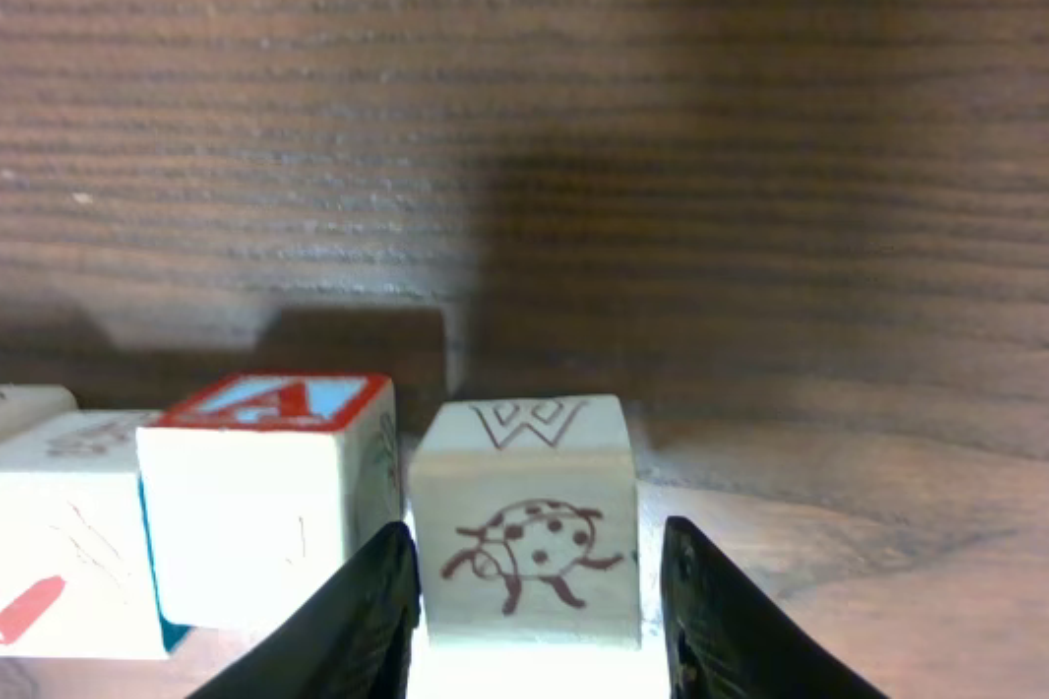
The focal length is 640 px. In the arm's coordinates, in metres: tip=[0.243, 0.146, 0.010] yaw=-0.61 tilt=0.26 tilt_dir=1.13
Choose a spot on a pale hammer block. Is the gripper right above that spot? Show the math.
Pale hammer block: at (268, 455)
Where the gripper would land: (526, 576)
Error right in the image ~ -0.034 m
Error up in the image ~ 0.021 m
Image right, in the arm's axes = (cos(yaw), sin(yaw)) = (cos(-0.61), sin(-0.61)) = (0.820, -0.573)
Image up, in the arm's axes = (-sin(yaw), cos(yaw)) = (0.573, 0.820)
Move = error right * image right + error up * image up = -0.034 * (0.820, -0.573) + 0.021 * (0.573, 0.820) = (-0.016, 0.037) m
Goal = tip + move = (0.243, 0.146) + (-0.016, 0.037) = (0.227, 0.183) m
Length of the move = sqrt((-0.016)**2 + 0.037**2) = 0.040 m
Lined up (within 0.02 m)? 0.040 >= 0.02, so no
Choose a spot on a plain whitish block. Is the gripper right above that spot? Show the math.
Plain whitish block: at (522, 471)
Where the gripper would land: (526, 576)
Error right in the image ~ 0.000 m
Error up in the image ~ 0.019 m
Image right, in the arm's axes = (cos(yaw), sin(yaw)) = (cos(-0.61), sin(-0.61)) = (0.820, -0.573)
Image up, in the arm's axes = (-sin(yaw), cos(yaw)) = (0.573, 0.820)
Move = error right * image right + error up * image up = 0.000 * (0.820, -0.573) + 0.019 * (0.573, 0.820) = (0.011, 0.016) m
Goal = tip + move = (0.243, 0.146) + (0.011, 0.016) = (0.254, 0.162) m
Length of the move = sqrt(0.011**2 + 0.016**2) = 0.019 m
Lined up (within 0.02 m)? 0.019 < 0.02, so yes
